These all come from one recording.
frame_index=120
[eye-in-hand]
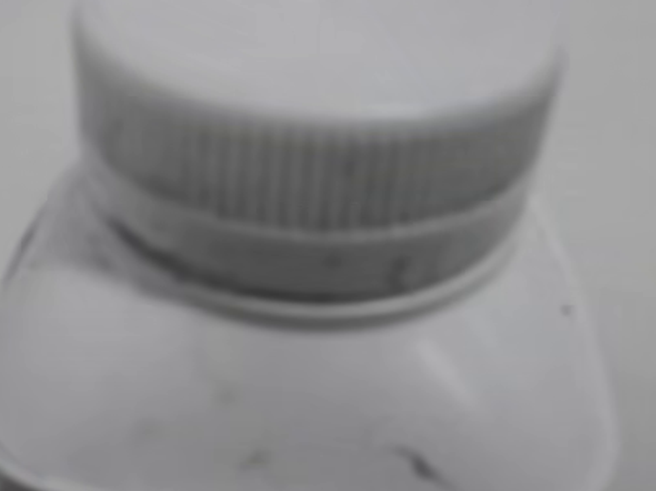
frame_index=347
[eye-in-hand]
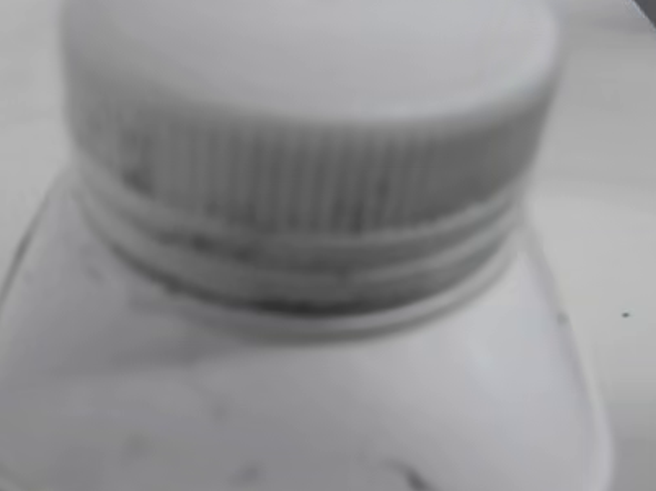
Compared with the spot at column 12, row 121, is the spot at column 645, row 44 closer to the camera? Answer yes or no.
No
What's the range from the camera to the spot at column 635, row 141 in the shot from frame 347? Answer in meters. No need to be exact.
0.31 m.
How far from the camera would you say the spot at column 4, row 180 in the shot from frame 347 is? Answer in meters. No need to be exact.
Depth: 0.20 m.
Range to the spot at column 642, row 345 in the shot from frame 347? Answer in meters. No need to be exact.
0.22 m from the camera.
